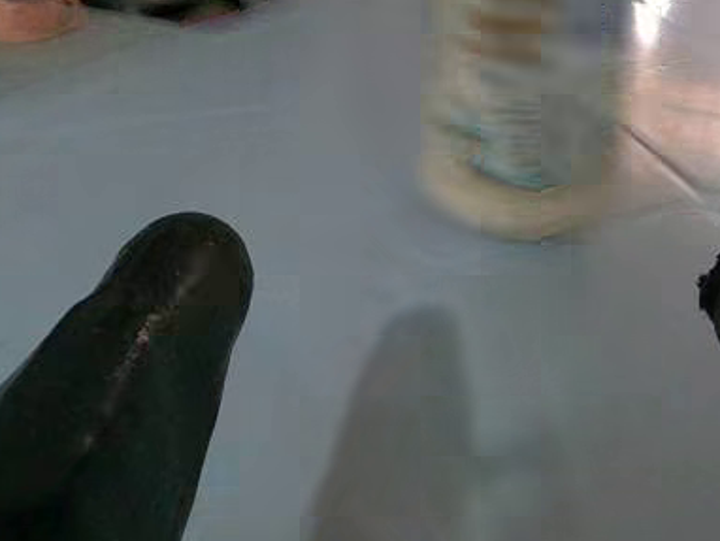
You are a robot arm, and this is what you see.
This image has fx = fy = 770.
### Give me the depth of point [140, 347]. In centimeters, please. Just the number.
7.1

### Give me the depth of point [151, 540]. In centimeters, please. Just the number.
7.4

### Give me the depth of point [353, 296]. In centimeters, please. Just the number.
17.8

